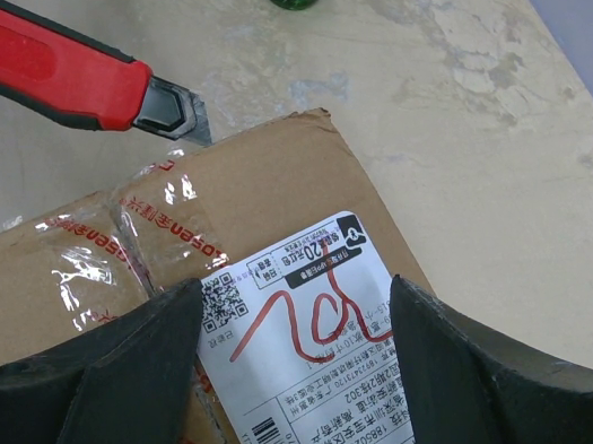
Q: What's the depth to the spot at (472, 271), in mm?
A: Somewhere near 377 mm.
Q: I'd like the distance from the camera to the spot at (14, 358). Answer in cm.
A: Around 13.6 cm.
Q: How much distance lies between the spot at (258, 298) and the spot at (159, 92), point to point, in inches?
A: My estimate is 3.4 in.
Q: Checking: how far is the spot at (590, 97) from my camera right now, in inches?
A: The depth is 17.7 in.
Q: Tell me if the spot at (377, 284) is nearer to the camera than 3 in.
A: no
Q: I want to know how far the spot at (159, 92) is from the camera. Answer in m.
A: Close to 0.167 m.
